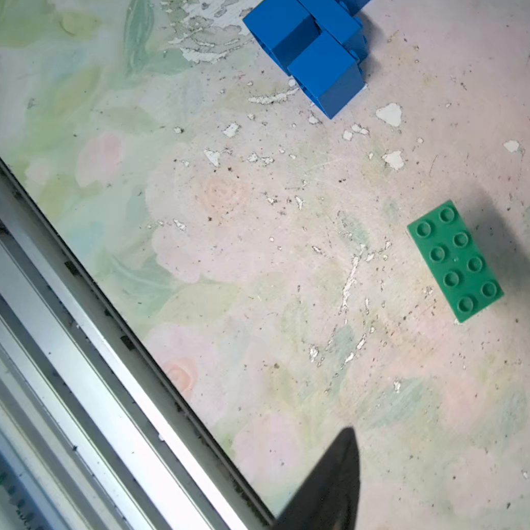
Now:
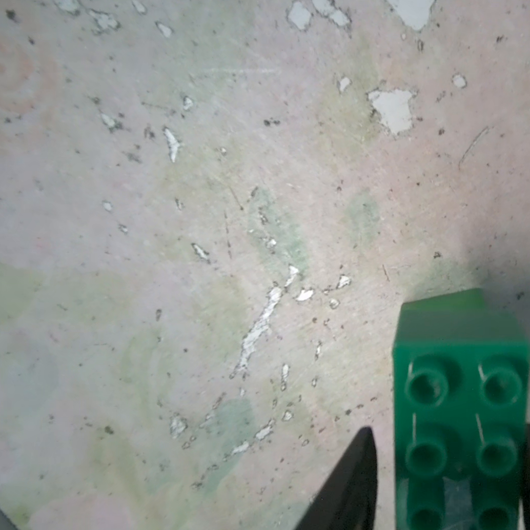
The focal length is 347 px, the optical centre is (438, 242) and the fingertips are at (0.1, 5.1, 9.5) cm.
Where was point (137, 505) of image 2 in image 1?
[294, 415]
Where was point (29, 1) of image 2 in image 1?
[237, 161]
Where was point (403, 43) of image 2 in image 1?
[392, 133]
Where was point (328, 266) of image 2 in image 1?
[379, 238]
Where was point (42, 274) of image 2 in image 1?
[241, 282]
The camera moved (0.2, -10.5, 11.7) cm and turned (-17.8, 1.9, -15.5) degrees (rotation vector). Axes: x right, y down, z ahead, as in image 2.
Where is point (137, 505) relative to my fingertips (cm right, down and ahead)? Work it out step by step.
In image 1: (294, 415)
Lens distortion: small
Without the rotation = (294, 415) rotated by (17.8, -1.9, 15.5) degrees = (268, 256)
Disparity in y = 256 - 505 = -249 px
Pixels from centre = 256 - 242 = 14 px
Depth = (focal length × move down - pixels from centre × move ahead) / disparity = (347 × (-10.5) - 14 × 11.7) / (-249) = (-3643.5 - 163.8) / (-249) = -3807.3 / (-249) = 15.3 cm
Right of the camera ≈ -13.4 cm
Down from the camera ≈ 10.9 cm
From the fingertips = (right, down, depth) - fingertips = (-13.4, 10.9, 15.3) - (0.1, 5.1, 9.5) = (-13.5, 5.8, 5.8) cm
Between the fingers? no
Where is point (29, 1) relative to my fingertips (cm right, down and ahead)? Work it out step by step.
In image 1: (237, 161)
Lens distortion: small
Without the rotation = (237, 161) rotated by (17.8, -1.9, 15.5) degrees = (237, -35)
Disparity in x = 237 - 29 = 208 px
Pixels from centre = 237 - 438 = -201 px
Depth = (focal length × move right - pixels from centre × move ahead) / disparity = (347 × 0.2 - (-201) × 11.7) / 208 = (69.4 - (-2351.7)) / 208 = 2421.1 / 208 = 11.6 cm
Right of the camera ≈ -13.7 cm
Down from the camera ≈ -7.5 cm
From the fingertips = (right, down, depth) - fingertips = (-13.7, -7.5, 11.6) - (0.1, 5.1, 9.5) = (-13.8, -12.6, 2.1) cm
Between the fingers? no
